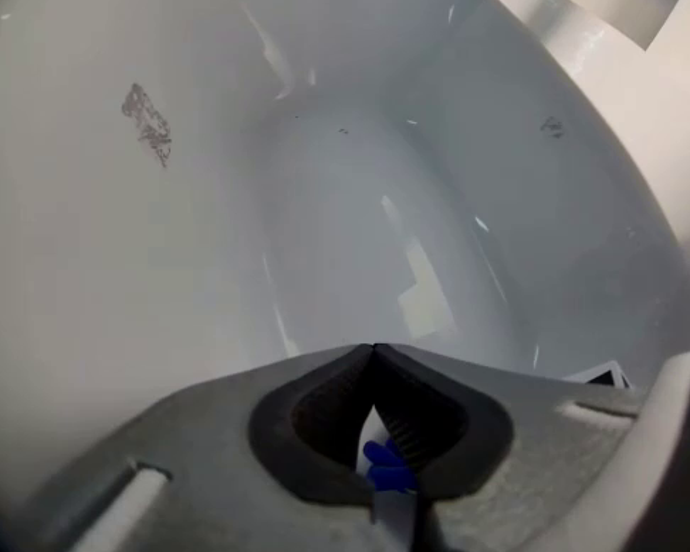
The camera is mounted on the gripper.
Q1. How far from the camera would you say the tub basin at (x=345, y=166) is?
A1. 383 mm

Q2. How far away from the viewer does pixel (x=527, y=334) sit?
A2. 291 mm

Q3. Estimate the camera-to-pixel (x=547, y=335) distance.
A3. 266 mm

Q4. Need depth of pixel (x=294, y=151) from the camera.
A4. 380 mm

